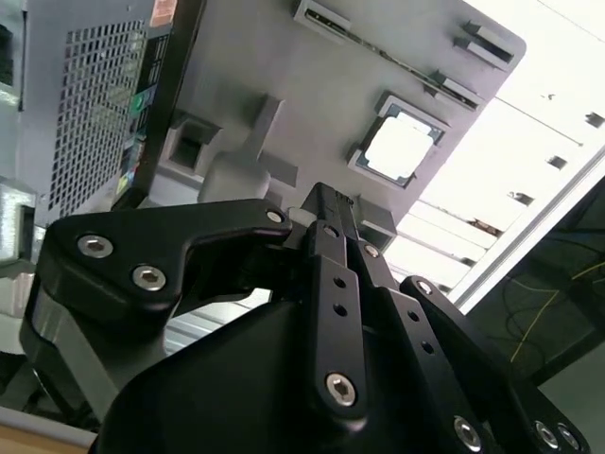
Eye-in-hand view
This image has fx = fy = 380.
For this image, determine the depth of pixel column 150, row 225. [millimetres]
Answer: I'd estimate 87 millimetres.
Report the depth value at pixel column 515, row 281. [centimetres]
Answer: 137.0 centimetres or so.
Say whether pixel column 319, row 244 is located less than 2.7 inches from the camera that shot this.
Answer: no
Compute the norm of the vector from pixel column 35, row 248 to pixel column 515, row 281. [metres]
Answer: I get 1.513 metres.
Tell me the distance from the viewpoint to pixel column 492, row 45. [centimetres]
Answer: The camera is 24.6 centimetres from pixel column 492, row 45.
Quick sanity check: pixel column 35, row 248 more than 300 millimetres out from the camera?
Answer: no
